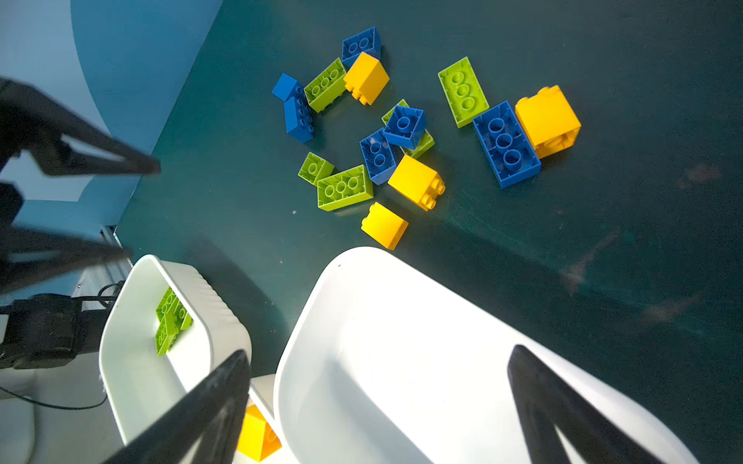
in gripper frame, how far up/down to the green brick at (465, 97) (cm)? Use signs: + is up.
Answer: 6.9
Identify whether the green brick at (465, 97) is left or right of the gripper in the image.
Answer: right
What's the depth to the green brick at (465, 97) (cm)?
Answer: 26.0
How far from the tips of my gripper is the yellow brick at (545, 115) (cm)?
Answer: 21.3
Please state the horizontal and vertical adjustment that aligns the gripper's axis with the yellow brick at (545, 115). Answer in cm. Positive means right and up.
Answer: 13.7, 6.2
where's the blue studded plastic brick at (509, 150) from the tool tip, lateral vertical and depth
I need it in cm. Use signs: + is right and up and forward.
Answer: 11.6, 3.5, 15.5
